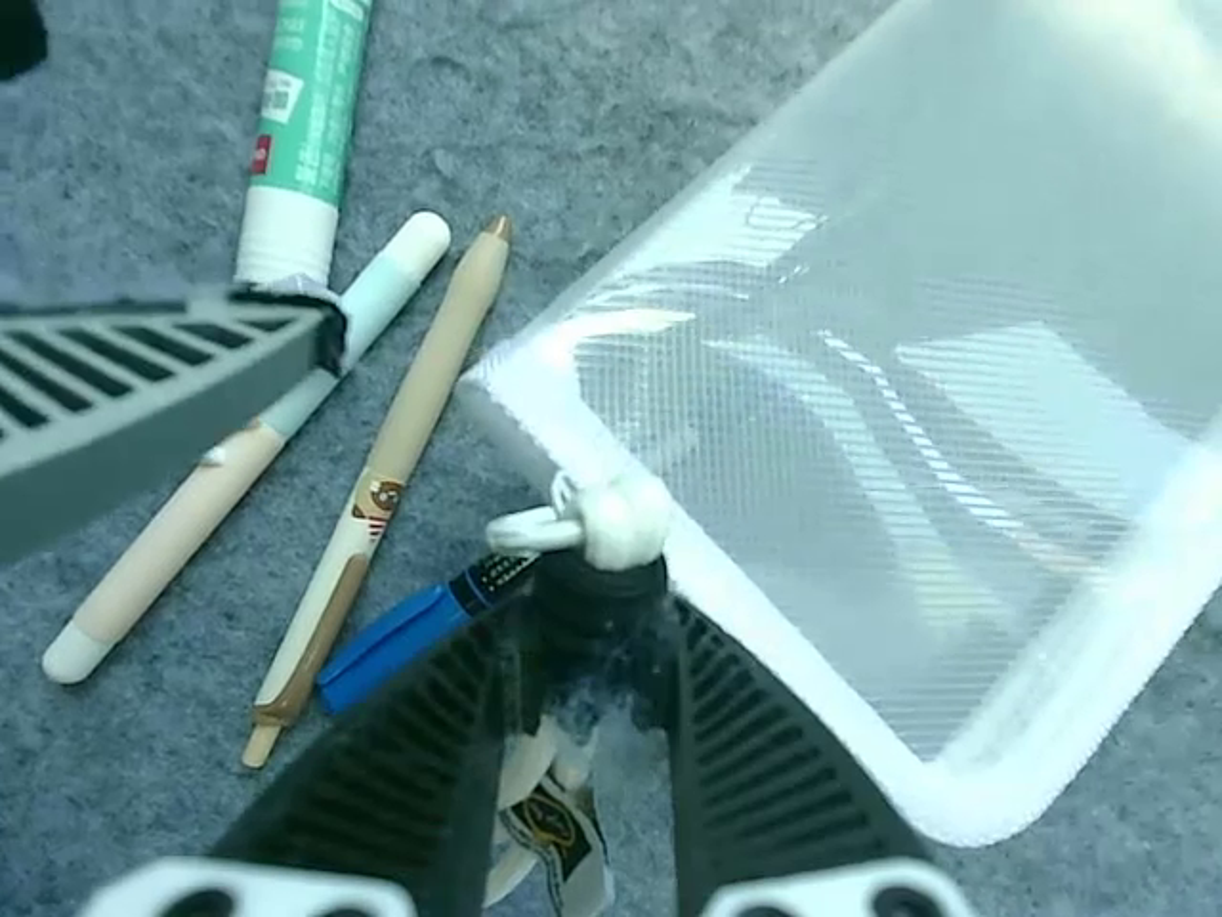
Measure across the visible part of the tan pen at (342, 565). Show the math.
True span ~ 14.4 cm
Endpoints: (250, 764), (505, 217)
Span in pixels = sqrt((505 - 250)**2 + (764 - 217)**2) = 604 px
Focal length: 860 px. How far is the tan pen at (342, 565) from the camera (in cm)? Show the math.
Distance from the camera = focal length * true span / span in pixels = 860 * 14.4 / 604 = 20.5 cm
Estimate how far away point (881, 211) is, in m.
0.214
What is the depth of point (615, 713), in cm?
12.0
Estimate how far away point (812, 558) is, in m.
0.212
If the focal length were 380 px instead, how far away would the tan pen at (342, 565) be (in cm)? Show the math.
Distance from the camera = focal length * true span / span in pixels = 380 * 14.4 / 604 = 9.1 cm
